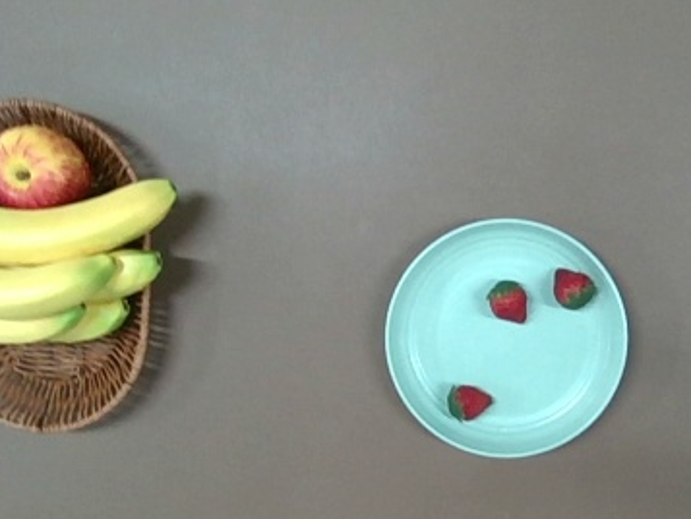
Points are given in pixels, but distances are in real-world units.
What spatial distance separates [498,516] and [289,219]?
31.7 cm

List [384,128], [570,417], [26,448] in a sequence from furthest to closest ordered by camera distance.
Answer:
[26,448] → [384,128] → [570,417]

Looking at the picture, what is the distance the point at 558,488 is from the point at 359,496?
17.8 centimetres

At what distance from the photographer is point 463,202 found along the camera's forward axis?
0.630 meters

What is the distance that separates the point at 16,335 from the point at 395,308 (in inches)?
11.82

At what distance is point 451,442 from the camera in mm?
614

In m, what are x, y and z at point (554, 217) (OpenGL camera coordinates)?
(0.174, 0.035, -0.613)

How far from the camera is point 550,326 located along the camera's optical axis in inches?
24.11

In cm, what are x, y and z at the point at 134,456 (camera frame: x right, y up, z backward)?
(-19.2, -18.2, -70.7)

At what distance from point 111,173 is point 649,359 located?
481 mm

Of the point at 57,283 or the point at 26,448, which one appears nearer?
the point at 57,283

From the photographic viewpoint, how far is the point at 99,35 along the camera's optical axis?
69.0 cm

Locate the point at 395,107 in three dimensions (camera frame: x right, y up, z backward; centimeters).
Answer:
(4.4, 12.5, -63.9)

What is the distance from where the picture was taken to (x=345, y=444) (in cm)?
66.2

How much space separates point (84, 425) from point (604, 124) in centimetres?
50.9

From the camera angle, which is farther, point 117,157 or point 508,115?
point 117,157

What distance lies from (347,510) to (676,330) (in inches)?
12.98

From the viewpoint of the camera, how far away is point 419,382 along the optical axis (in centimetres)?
63.1

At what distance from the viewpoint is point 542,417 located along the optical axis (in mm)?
613

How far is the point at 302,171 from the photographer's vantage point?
659 mm

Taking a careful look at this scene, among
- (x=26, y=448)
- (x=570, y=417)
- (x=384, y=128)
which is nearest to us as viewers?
(x=570, y=417)

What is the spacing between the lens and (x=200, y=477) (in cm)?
69.4
